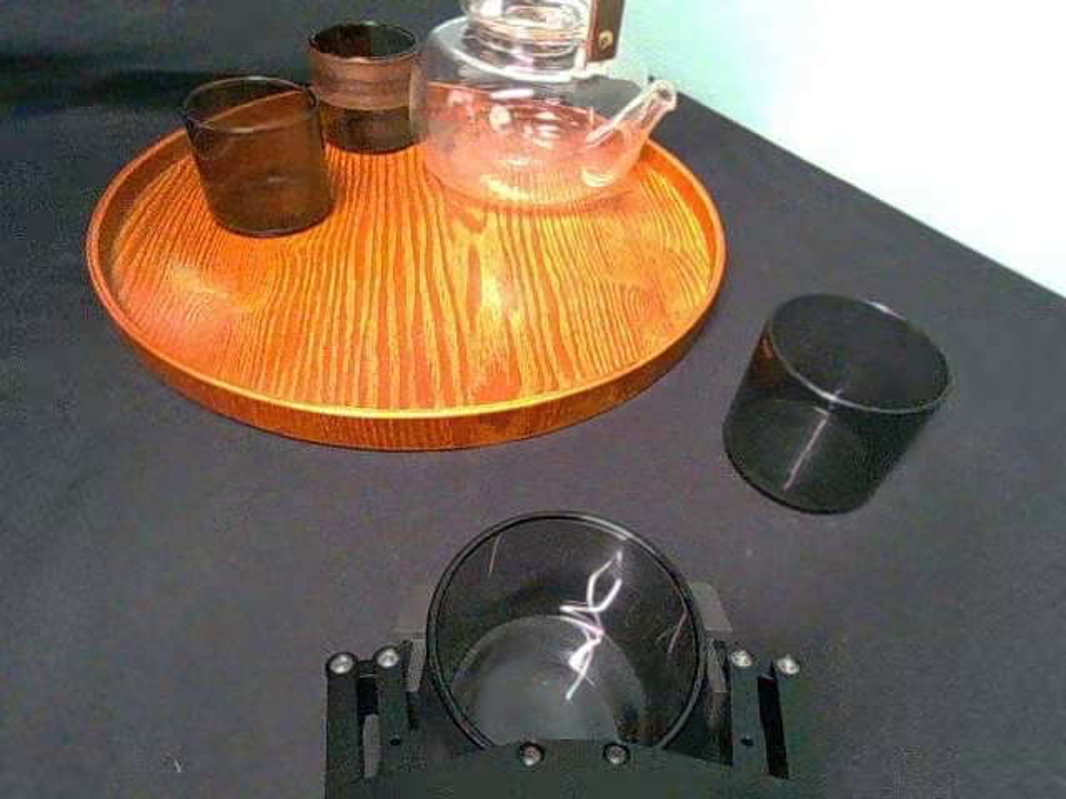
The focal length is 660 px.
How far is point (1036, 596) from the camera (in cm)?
23.1
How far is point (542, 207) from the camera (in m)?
0.373
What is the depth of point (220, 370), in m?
0.274
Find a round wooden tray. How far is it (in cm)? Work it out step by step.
Position in the image: (430, 320)
Edges: (94, 285), (712, 301)
Size in pixels = √((712 − 94)² + (301 − 285)²) = 618 px
True size ≈ 27.7 cm
Distance from the camera = focal length × true size / size in pixels = 660 × 27.7 / 618 = 29.6 cm
